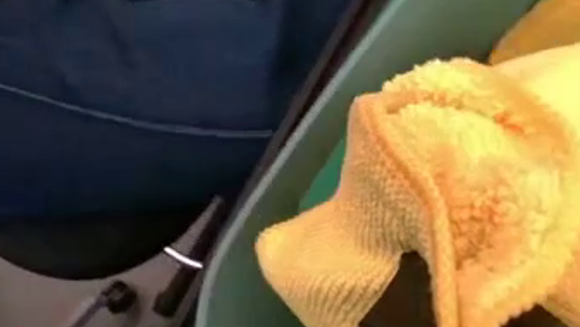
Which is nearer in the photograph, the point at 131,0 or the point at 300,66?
the point at 300,66

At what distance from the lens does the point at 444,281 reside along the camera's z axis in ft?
0.272

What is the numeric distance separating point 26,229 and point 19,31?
158mm

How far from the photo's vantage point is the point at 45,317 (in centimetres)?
114.5

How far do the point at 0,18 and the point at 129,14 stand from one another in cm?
10.8

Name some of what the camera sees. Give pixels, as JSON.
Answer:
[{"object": "yellow towel", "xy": [494, 203]}]

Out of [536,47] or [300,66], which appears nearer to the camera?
[536,47]

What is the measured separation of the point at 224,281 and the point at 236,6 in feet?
0.805

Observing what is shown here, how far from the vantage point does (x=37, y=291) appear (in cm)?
116.7

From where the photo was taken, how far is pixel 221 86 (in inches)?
14.47

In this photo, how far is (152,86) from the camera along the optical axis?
0.387m

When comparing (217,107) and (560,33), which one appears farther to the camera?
(217,107)

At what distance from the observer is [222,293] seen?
161 mm

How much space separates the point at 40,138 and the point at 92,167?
45 millimetres

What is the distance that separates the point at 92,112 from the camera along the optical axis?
41.2 cm

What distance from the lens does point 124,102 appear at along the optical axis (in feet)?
1.306

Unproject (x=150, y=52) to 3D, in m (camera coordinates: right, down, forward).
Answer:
(-0.089, -0.073, 0.392)

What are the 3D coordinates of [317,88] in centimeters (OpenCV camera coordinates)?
(1.6, -4.1, 30.9)
